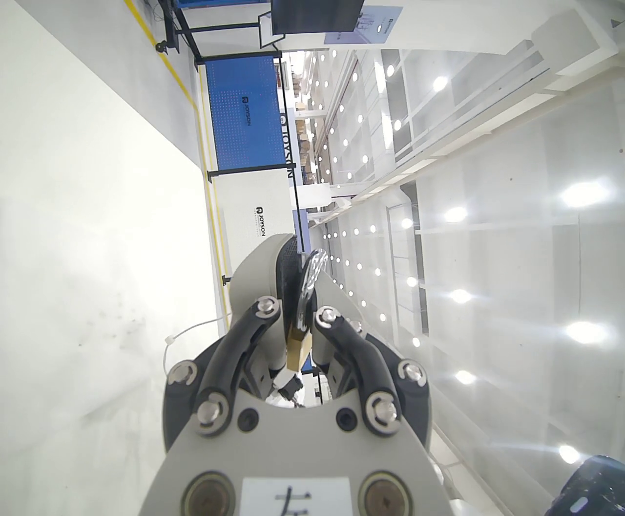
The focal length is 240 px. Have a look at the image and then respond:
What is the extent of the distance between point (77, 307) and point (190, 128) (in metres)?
2.672

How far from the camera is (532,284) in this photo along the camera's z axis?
3287 millimetres

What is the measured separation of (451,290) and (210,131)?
15.889 feet

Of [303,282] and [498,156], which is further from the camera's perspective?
[498,156]

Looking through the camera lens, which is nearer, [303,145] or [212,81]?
[212,81]

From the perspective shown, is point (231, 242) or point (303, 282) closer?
point (303, 282)

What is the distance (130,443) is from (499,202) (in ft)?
15.999

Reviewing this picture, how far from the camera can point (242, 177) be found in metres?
2.860

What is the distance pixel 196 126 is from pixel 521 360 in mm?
5618

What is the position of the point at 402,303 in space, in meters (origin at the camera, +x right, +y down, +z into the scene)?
(2.464, 1.134, 5.798)

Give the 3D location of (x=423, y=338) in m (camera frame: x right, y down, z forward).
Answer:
(2.688, 1.799, 5.173)

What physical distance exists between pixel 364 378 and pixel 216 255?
3.081m

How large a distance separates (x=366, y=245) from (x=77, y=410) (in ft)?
23.240

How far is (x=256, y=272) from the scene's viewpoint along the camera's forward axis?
0.341ft

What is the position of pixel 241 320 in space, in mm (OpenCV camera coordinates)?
(-23, 23, 88)

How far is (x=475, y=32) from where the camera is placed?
95.48 inches

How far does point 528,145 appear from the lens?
3.204 m

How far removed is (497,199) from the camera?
11.960 feet

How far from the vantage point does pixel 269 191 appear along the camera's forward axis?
2.886m

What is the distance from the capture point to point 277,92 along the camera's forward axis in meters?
2.764

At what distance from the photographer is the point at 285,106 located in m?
2.802

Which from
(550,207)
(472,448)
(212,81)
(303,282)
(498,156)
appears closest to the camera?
(303,282)

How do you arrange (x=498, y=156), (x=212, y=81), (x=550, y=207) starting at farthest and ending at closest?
(x=498, y=156), (x=550, y=207), (x=212, y=81)
